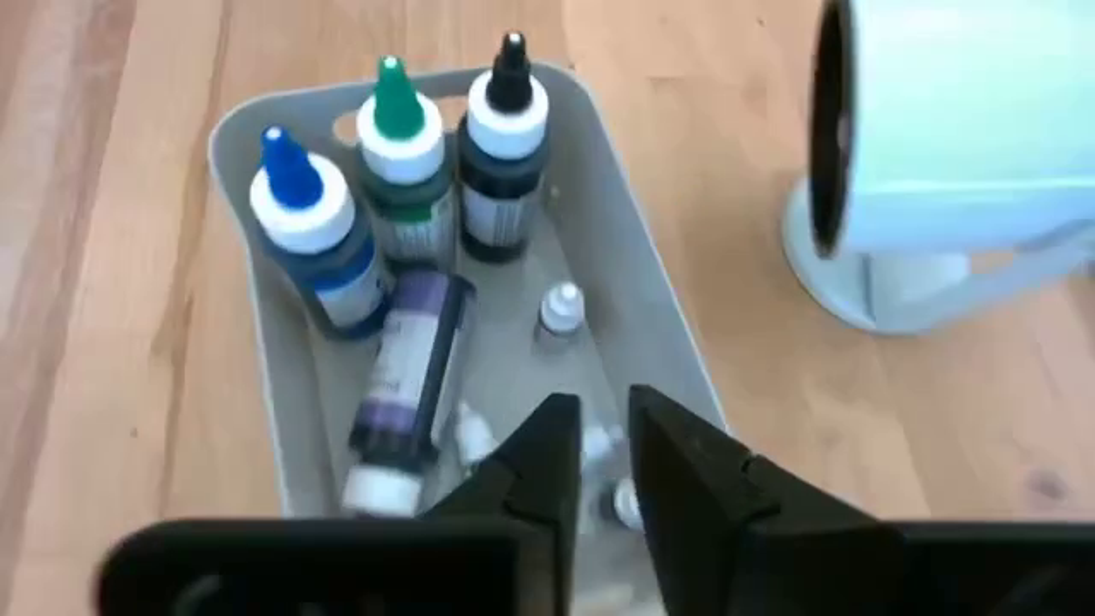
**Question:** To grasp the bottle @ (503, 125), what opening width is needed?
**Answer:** Around 32 millimeters, I'd say.

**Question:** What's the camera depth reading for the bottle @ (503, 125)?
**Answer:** That's 183 millimeters.

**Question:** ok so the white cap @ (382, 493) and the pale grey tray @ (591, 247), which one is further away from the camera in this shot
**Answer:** The farther one is the pale grey tray.

